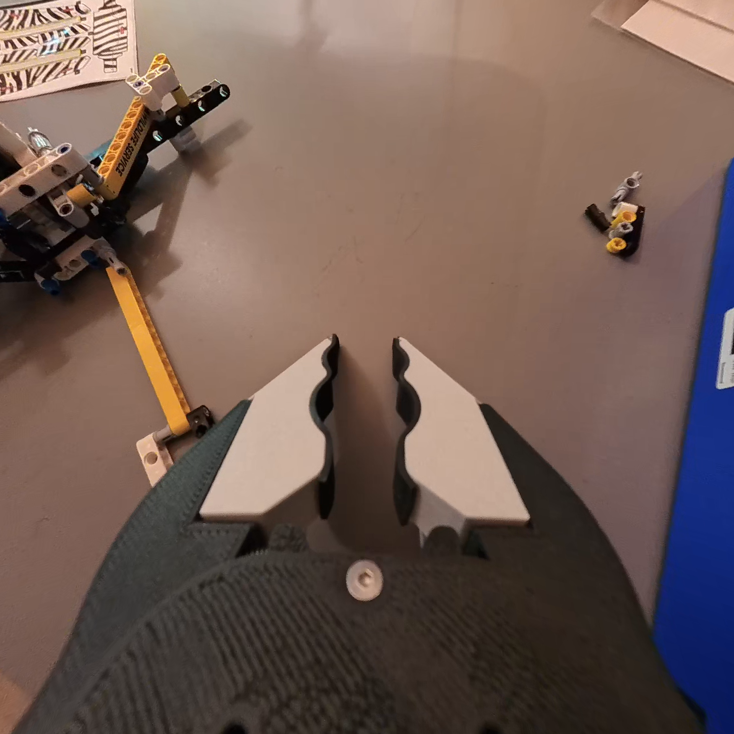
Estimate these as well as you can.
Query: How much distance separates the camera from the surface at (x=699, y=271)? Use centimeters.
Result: 16.4 centimeters
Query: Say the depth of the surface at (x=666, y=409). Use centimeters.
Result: 14.5 centimeters
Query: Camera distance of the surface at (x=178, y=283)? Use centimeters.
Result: 16.9 centimeters
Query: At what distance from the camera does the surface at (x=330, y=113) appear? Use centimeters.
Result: 20.1 centimeters
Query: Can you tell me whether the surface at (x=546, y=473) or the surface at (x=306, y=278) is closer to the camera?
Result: the surface at (x=546, y=473)
